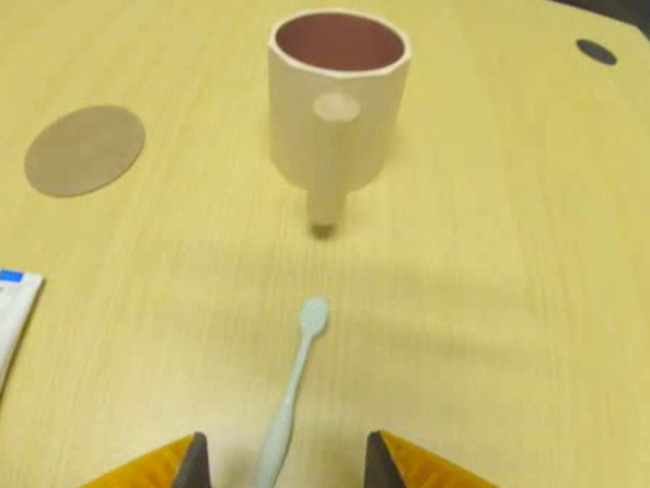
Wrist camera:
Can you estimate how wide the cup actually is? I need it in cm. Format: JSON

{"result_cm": 6.9}

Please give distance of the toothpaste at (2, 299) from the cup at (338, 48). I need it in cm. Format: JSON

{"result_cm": 26.5}

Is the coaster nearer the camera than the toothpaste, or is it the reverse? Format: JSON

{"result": "toothpaste"}

